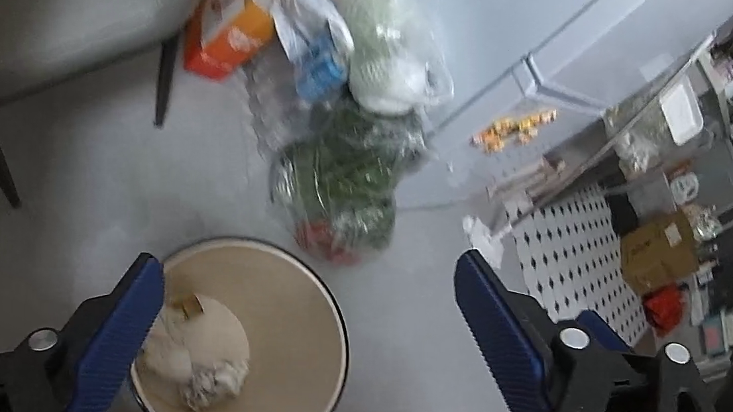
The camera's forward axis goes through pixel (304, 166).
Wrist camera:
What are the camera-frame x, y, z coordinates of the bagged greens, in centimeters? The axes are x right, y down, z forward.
6.8, 6.4, 80.3

